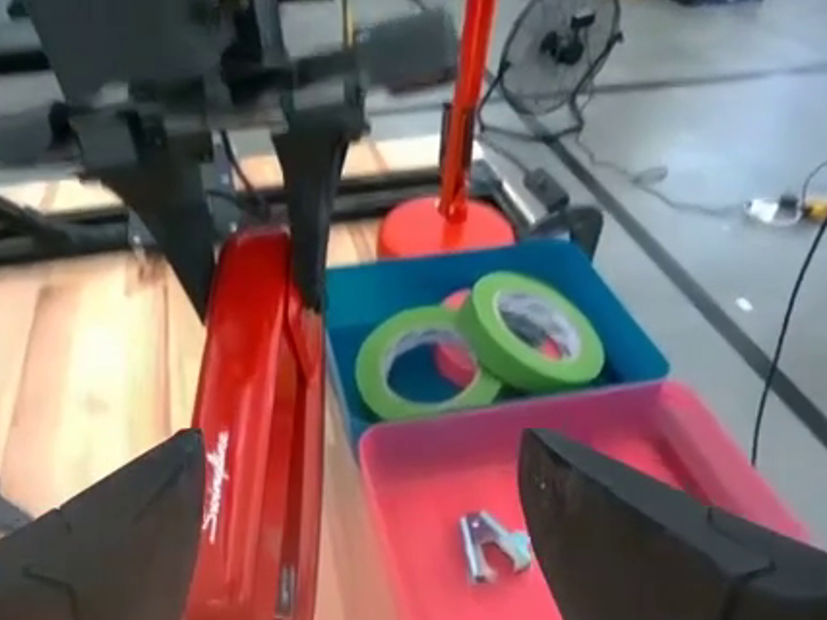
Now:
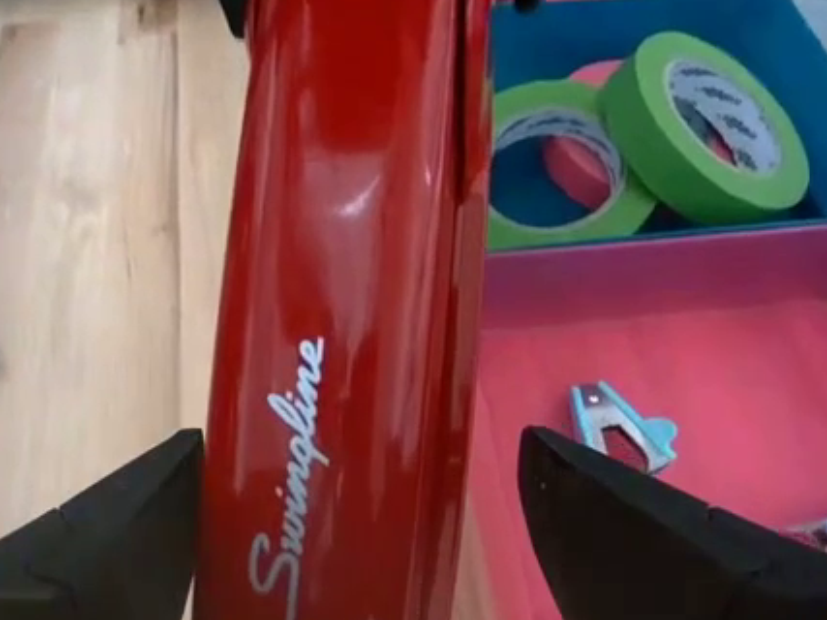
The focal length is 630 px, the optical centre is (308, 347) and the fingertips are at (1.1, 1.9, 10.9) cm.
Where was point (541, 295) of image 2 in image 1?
[429, 449]
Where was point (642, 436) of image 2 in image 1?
[509, 547]
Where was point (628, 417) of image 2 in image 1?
[499, 534]
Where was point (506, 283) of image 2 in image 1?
[407, 443]
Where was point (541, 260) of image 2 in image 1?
[421, 424]
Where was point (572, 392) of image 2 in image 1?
[460, 520]
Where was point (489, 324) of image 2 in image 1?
[399, 474]
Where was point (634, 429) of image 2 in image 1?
[503, 542]
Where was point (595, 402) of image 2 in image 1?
[476, 526]
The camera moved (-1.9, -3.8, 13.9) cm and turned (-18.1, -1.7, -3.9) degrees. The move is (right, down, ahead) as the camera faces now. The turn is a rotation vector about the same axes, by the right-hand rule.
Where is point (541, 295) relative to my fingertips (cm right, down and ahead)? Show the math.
In image 1: (429, 449)
Lens distortion: small
Corrected for the turn = (429, 449) rotated by (18.1, 1.7, 3.9) degrees = (448, 257)
Shift in x = 448 - 541 = -93 px
Pixels from centre = 448 - 308 = 140 px
Depth = (focal length × move right - pixels from centre × move ahead) / shift = (630 × (-1.9) - 140 × 13.9) / (-93) = (-1197 - 1946) / (-93) = -3143 / (-93) = 33.8 cm
Right of the camera = (x - centre x) × depth / focal length = (541 - 308) × 33.8 / 630 = 12.5 cm
Down from the camera = (y - centre y) × depth / focal length = (295 - 347) × 33.8 / 630 = -2.8 cm
Offset = (right, down, depth) - fingertips = (12.5, -2.8, 33.8) - (1.1, 1.9, 10.9) = (11.4, -4.7, 22.9) cm
Is that point where the fingertips would close? no
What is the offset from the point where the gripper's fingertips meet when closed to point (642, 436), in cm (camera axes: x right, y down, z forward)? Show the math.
In image 1: (509, 547)
Lens distortion: small
Corrected for the turn = (509, 547) rotated by (18.1, 1.7, 3.9) degrees = (512, 356)
Shift in x = 512 - 642 = -130 px
Pixels from centre = 512 - 308 = 204 px
Depth = (focal length × move right - pixels from centre × move ahead) / shift = (630 × (-1.9) - 204 × 13.9) / (-130) = (-1197 - 2835.6) / (-130) = -4032.6 / (-130) = 31.0 cm
Right of the camera = (x - centre x) × depth / focal length = (642 - 308) × 31.0 / 630 = 16.4 cm
Down from the camera = (y - centre y) × depth / focal length = (436 - 347) × 31.0 / 630 = 4.4 cm
Offset = (right, down, depth) - fingertips = (16.4, 4.4, 31.0) - (1.1, 1.9, 10.9) = (15.3, 2.5, 20.1) cm
Is that point where the fingertips would close? no
